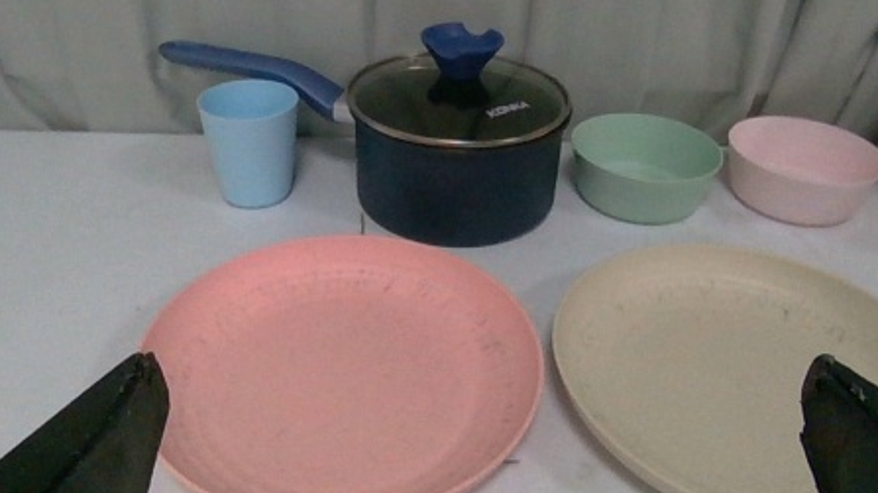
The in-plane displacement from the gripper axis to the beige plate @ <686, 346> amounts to 7 inches right and 10 inches down.
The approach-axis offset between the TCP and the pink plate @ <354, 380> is 10 inches.
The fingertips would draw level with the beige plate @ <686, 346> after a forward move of 12 inches.
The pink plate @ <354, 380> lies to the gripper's left.
